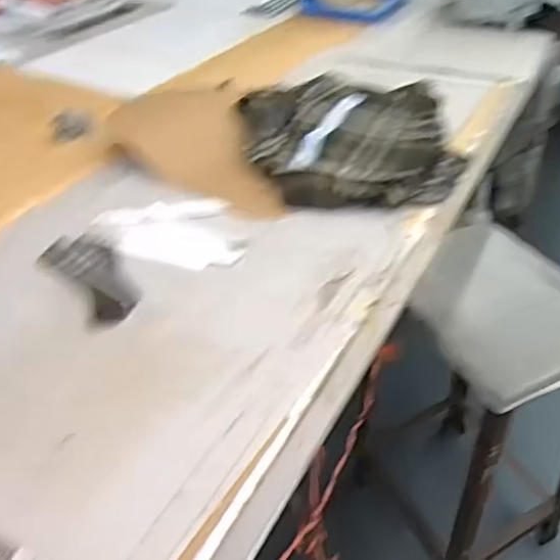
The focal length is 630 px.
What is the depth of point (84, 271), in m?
0.666
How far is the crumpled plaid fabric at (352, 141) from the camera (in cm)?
88.4
